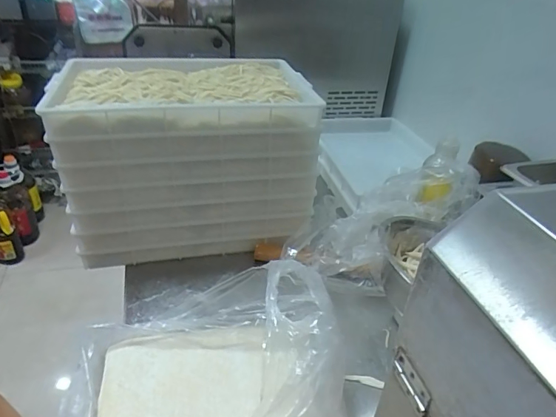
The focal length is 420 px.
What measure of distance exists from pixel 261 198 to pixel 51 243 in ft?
5.822

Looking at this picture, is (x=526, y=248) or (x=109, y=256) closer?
(x=526, y=248)

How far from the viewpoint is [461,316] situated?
265 millimetres

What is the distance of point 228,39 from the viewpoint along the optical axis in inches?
41.66

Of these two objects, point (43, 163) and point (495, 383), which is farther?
point (43, 163)

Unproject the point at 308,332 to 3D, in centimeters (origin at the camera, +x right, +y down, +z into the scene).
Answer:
(3.1, 12.6, 42.9)

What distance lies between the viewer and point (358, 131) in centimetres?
126.0

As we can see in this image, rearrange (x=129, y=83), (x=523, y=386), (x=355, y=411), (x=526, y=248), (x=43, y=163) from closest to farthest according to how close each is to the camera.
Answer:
(x=523, y=386), (x=526, y=248), (x=355, y=411), (x=129, y=83), (x=43, y=163)

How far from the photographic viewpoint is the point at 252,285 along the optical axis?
622mm

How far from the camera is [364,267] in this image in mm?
729

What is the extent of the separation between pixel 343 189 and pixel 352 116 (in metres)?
0.427

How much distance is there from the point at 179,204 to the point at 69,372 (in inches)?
43.67

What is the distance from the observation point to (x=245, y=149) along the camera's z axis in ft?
2.291

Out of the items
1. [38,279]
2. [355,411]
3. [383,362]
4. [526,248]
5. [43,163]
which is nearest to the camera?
[526,248]

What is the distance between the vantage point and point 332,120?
1.298 m

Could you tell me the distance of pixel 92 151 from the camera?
2.065 ft

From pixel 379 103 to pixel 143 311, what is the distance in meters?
1.005

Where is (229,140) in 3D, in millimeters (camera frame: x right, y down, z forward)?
(-78, -110, 681)

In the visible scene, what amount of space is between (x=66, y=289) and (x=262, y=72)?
143.5 centimetres

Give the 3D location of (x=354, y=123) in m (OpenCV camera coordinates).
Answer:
(0.230, -0.256, 1.267)

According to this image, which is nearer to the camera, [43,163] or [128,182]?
[128,182]

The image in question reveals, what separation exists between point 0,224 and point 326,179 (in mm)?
1407

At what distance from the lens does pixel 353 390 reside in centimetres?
59.5
